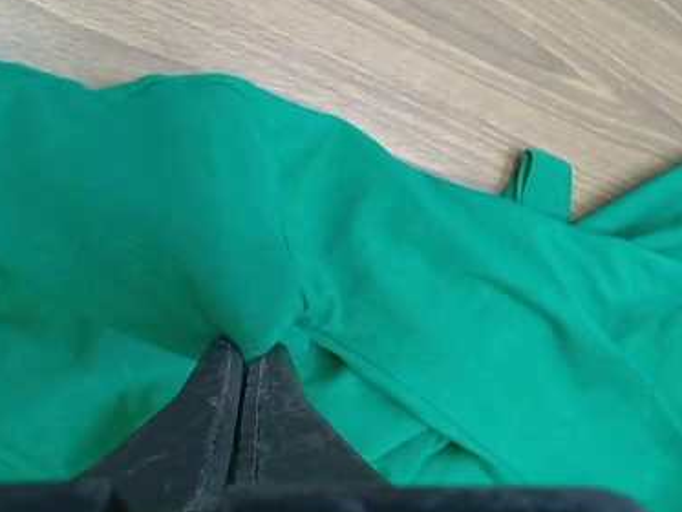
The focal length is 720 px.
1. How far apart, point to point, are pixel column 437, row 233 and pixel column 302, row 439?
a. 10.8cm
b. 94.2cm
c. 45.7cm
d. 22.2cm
d
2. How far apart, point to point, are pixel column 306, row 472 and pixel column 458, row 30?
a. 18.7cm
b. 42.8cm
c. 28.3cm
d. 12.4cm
c
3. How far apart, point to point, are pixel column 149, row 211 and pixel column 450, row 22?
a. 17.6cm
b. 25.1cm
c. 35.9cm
a
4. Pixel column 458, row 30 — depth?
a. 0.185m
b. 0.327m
b
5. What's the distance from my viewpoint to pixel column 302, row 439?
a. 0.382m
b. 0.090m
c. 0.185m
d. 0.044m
b
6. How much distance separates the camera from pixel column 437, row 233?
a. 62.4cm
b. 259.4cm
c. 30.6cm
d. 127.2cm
c
